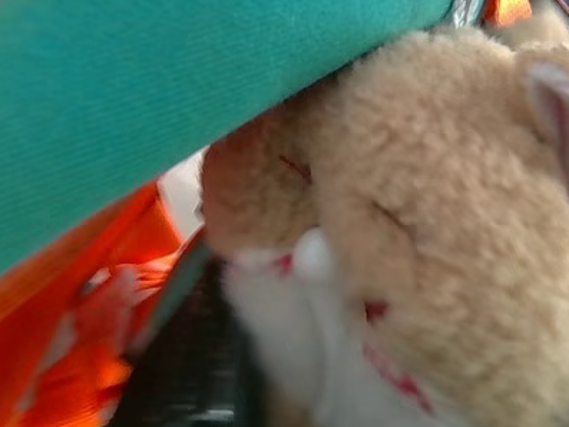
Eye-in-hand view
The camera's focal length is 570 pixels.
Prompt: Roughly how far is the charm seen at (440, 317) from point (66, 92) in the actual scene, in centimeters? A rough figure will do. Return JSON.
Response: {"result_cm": 4}

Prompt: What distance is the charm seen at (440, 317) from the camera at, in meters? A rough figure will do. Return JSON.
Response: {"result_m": 0.06}

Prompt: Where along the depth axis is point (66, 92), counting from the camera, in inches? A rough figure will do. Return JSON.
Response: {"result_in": 2}

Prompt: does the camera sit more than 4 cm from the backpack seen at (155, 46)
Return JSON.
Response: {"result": true}

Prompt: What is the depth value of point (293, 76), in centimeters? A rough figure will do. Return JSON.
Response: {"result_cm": 6}

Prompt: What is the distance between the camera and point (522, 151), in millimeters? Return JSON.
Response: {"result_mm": 61}

